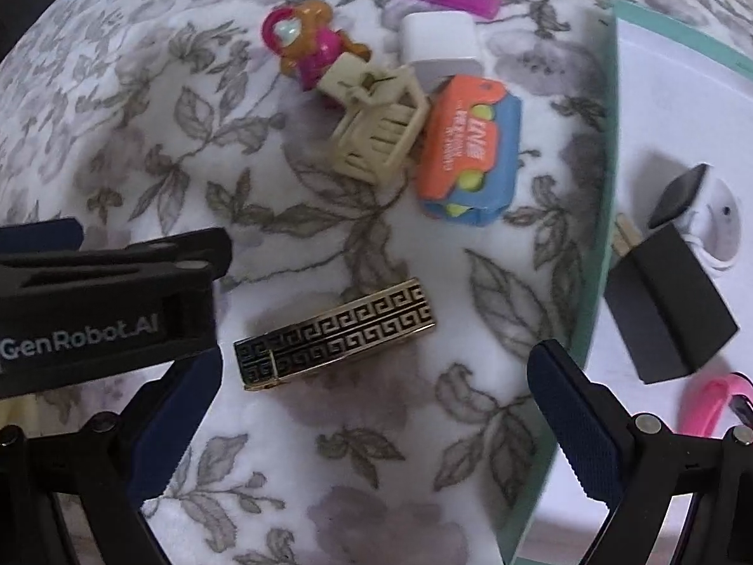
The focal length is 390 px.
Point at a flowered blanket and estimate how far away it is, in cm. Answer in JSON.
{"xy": [365, 511], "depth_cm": 12.6}
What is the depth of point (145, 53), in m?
0.266
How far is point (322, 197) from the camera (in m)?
0.183
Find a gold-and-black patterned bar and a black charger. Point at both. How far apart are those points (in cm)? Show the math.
Gold-and-black patterned bar: at (336, 334), depth ≈ 14.2 cm
Black charger: at (670, 315), depth ≈ 9.9 cm
Difference across the image ≈ 11.2 cm
Depth difference = 14.2 - 9.9 = 4.3 cm
Straight-line distance = sqrt(difference across the image^2 + depth difference^2) = sqrt(11.2^2 + 4.3^2) = 12.0 cm
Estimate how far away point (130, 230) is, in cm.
19.5
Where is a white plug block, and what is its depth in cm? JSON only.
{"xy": [441, 45], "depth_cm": 17.8}
